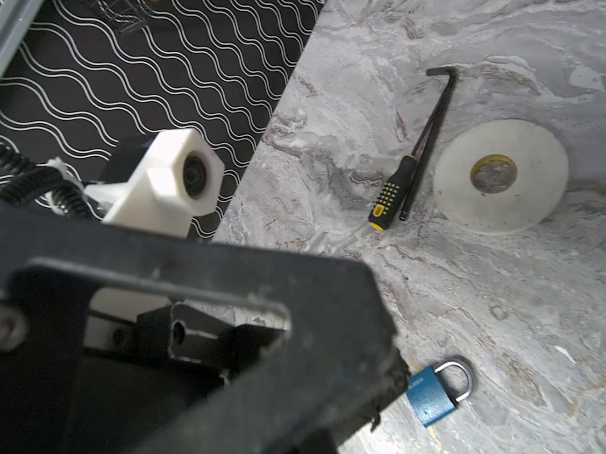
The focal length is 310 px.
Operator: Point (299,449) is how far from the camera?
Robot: 65 mm or so.
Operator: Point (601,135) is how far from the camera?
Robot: 291 mm or so.
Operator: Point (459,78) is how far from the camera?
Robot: 393 mm or so.
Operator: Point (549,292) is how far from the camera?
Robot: 284 mm or so.
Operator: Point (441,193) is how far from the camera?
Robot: 355 mm or so.
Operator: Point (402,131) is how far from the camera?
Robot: 422 mm or so.
